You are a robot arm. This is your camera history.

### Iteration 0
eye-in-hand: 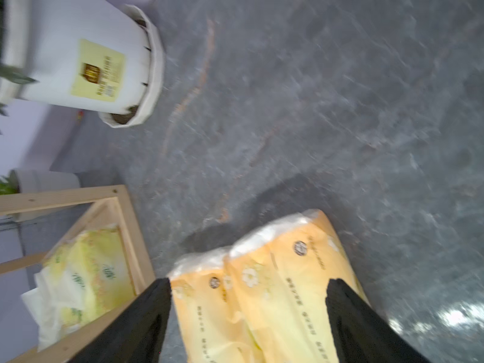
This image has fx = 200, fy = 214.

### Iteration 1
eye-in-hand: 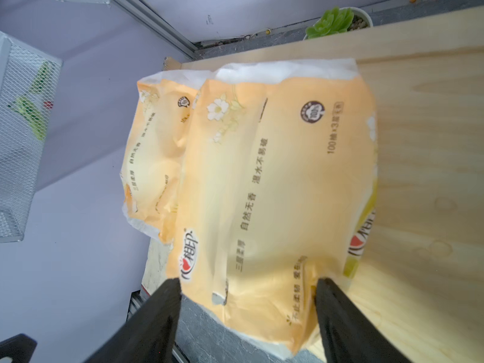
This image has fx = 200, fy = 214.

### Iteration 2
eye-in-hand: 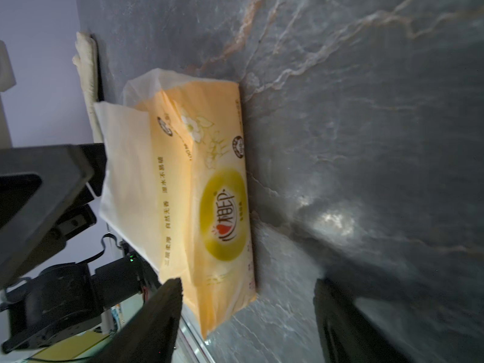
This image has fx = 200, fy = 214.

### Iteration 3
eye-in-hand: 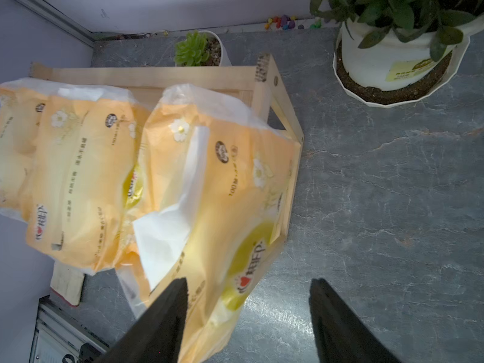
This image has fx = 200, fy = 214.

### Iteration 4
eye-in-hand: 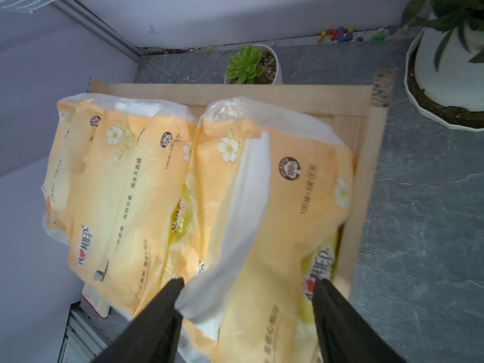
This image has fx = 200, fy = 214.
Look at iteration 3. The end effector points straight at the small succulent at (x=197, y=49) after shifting 8 cm to the left and 11 cm up.
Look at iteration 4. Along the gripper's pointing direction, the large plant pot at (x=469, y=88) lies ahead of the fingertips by 17 cm.
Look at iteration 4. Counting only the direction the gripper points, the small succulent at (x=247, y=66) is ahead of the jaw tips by 26 cm.
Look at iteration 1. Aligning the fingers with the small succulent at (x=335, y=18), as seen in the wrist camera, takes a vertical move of 14 cm up.
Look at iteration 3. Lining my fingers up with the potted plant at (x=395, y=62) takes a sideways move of 16 cm to the right.
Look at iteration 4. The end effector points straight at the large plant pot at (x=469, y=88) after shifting 24 cm to the right and 7 cm up.
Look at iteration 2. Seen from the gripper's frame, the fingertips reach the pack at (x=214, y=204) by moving 2 cm to the left, 3 cm up and 2 cm forward.
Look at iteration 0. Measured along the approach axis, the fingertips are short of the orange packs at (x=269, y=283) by 6 cm.
